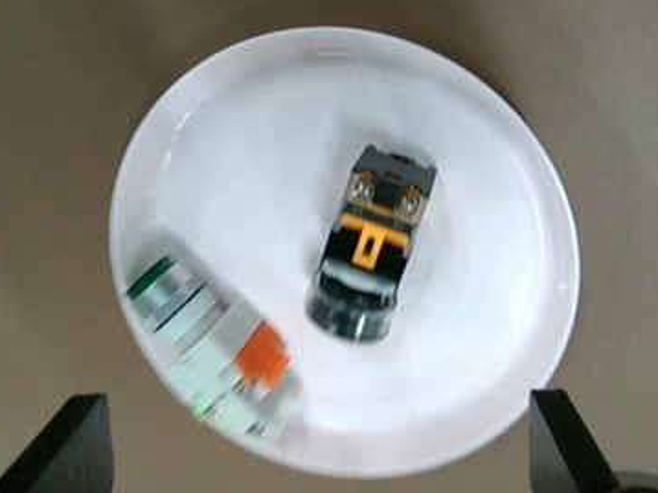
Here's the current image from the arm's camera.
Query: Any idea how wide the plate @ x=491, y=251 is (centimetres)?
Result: 18.3 cm.
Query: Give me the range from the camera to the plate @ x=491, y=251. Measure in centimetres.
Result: 27.1 cm.
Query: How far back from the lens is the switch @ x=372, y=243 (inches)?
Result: 9.7 in.
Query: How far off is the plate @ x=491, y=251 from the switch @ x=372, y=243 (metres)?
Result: 0.052 m.
